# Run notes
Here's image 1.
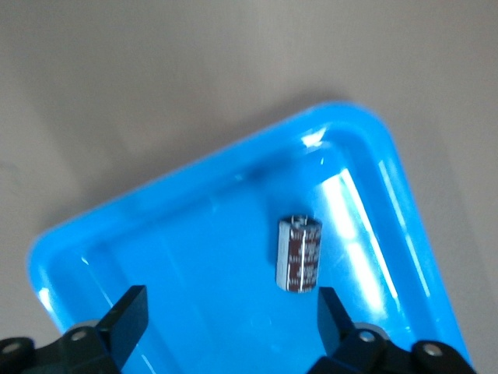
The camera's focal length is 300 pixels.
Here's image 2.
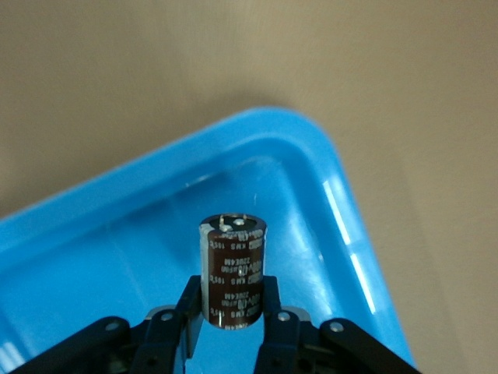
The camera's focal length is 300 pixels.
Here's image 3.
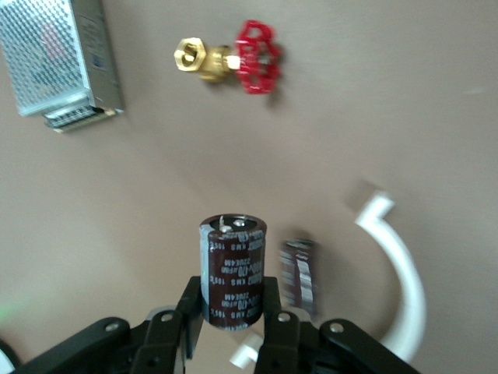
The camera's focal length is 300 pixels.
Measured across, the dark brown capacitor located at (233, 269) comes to 1.1 inches.
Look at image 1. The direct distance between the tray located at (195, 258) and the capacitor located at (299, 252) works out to 3.3 inches.
